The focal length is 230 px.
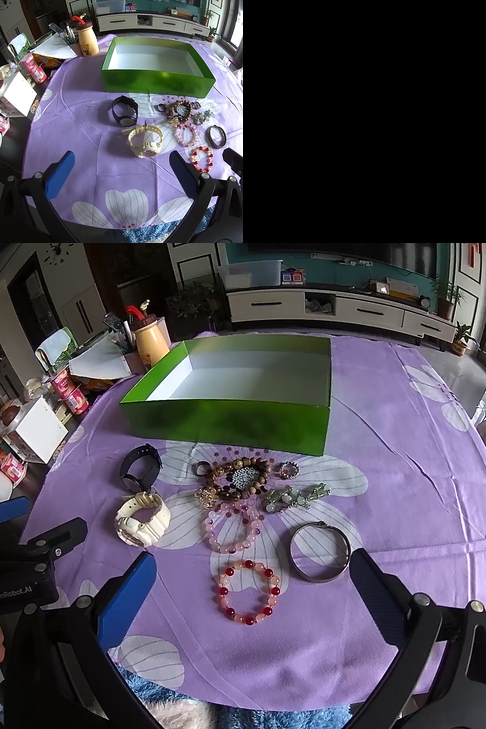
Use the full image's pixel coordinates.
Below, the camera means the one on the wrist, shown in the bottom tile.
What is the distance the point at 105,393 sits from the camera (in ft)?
1.479

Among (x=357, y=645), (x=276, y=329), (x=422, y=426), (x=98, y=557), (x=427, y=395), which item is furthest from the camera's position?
(x=276, y=329)

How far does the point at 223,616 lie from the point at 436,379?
585 mm

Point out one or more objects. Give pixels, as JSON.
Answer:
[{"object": "pink bead bracelet", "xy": [231, 529]}, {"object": "metal bangle", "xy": [320, 551]}]

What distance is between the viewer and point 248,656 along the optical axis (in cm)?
15.8

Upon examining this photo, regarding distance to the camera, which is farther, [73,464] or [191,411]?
[73,464]

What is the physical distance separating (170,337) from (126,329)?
1410 millimetres

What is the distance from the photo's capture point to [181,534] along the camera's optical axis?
0.235m

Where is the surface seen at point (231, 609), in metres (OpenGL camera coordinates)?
(-0.011, -0.110, -0.184)

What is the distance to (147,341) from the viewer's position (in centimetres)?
39.5

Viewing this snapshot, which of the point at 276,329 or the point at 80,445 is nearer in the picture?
the point at 80,445

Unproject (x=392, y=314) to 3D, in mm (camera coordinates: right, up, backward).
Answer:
(1174, 1379, -1153)

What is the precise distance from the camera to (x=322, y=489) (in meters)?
0.234

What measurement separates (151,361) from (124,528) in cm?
40.5

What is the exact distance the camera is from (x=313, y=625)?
6.53 inches

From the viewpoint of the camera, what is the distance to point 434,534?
0.181 metres

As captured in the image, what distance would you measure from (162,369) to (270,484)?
27.6cm

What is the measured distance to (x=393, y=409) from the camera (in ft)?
0.954
